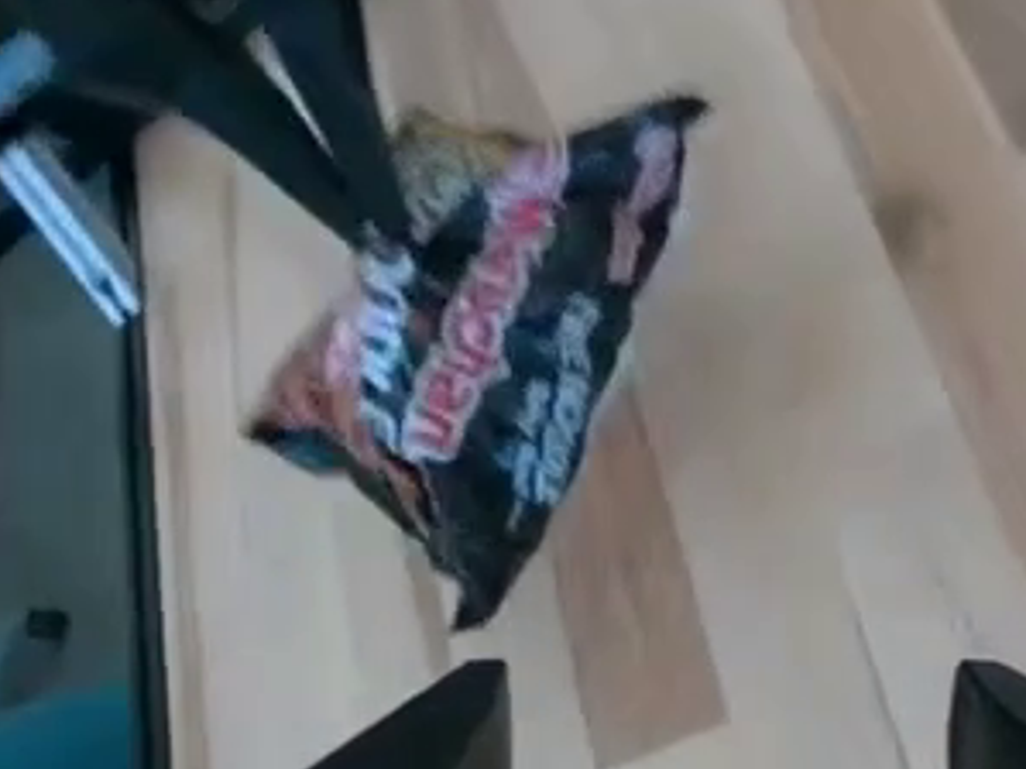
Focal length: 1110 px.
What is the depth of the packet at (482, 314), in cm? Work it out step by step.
Actual span ≈ 6.9 cm
Edge pixels: (353, 248), (610, 380)
Span in the image = sqrt((610 - 353)^2 + (380 - 248)^2) = 289 px
Distance = focal length * actual span / span in the image = 1110 * 6.9 / 289 = 26.5 cm
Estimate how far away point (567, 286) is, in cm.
26.4
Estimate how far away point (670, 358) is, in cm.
35.3
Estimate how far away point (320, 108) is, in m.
0.25
